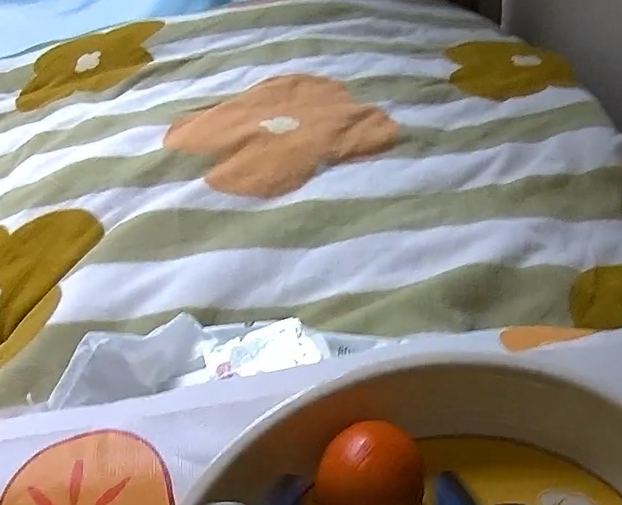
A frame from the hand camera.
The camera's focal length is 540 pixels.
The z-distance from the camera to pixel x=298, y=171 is 632 millimeters.
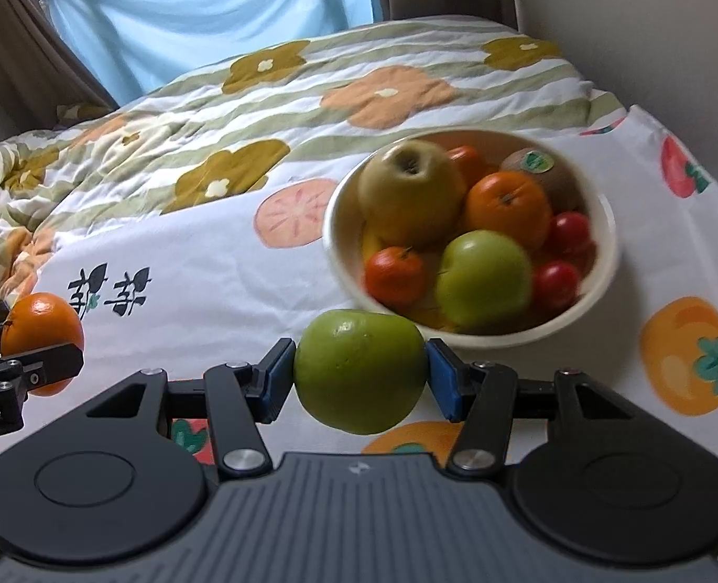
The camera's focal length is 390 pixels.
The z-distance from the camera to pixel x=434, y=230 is 250 millimeters.
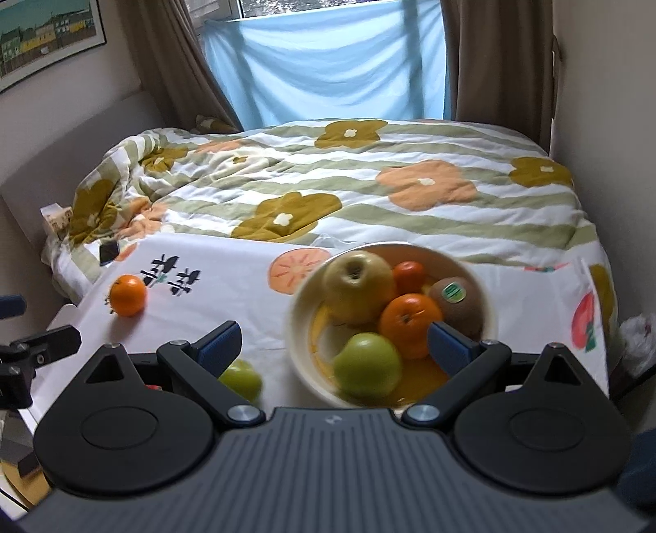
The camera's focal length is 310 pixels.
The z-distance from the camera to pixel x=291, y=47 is 1352 millimeters.
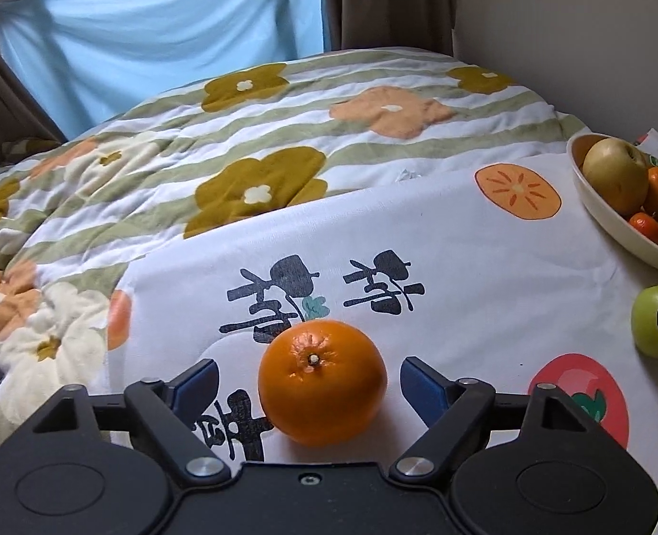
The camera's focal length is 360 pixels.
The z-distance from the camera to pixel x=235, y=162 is 697 millimeters.
